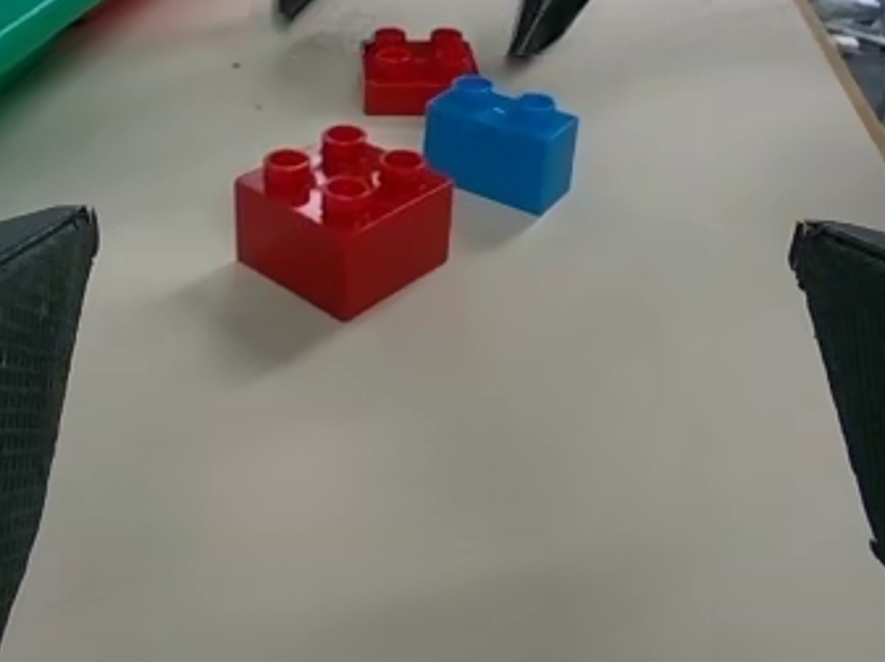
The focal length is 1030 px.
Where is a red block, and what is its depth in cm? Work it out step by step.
Location: (342, 227)
Endpoints: (262, 168), (432, 267)
Apparent size = sqrt((432 - 262)^2 + (267 - 168)^2) = 197 px
Actual size: about 4.1 cm
Distance from the camera = focal length * actual size / apparent size = 1030 * 4.1 / 197 = 21.4 cm
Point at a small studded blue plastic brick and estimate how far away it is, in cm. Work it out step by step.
Location: (508, 148)
Endpoints: (427, 123), (571, 163)
Apparent size = sqrt((571 - 427)^2 + (163 - 123)^2) = 149 px
Actual size: about 3.6 cm
Distance from the camera = focal length * actual size / apparent size = 1030 * 3.6 / 149 = 24.9 cm
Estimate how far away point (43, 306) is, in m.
0.088
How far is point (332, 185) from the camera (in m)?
0.204
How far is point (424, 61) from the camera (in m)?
0.293
